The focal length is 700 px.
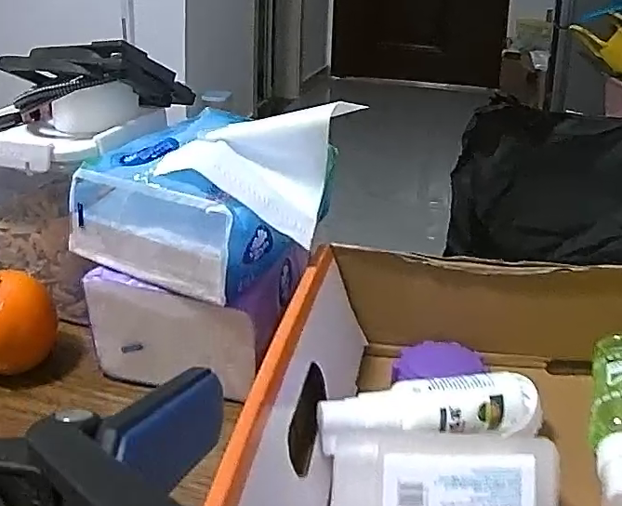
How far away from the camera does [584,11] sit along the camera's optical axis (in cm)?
255.9

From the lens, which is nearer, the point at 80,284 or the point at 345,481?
the point at 345,481

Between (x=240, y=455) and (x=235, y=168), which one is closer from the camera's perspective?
(x=240, y=455)

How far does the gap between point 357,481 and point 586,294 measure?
198 millimetres

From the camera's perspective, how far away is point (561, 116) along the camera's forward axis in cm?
141.6

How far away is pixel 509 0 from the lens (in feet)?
13.87

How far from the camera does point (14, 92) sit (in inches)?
110.86

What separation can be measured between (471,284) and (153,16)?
2.47m

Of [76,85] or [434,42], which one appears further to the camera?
[434,42]

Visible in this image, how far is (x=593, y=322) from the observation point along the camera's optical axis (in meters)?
0.38

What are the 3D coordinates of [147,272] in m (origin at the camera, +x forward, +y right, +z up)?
(0.353, -0.085, -0.011)

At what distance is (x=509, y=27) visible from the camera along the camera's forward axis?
429.7 centimetres

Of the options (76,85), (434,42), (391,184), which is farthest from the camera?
(434,42)

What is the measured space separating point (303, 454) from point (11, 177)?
25.5 cm

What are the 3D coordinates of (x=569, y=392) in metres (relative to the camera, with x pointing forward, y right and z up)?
(0.371, 0.144, -0.081)

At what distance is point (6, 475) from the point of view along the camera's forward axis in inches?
3.66

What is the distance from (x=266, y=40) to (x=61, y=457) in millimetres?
3723

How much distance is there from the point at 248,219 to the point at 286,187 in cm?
4.6

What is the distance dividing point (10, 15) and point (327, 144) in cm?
282.4

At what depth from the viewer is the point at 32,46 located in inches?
106.86

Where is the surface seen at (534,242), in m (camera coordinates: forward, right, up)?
(1.390, 0.459, 0.020)

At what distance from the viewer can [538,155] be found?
1.39 metres

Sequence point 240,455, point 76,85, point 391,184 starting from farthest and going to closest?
point 391,184 > point 76,85 > point 240,455
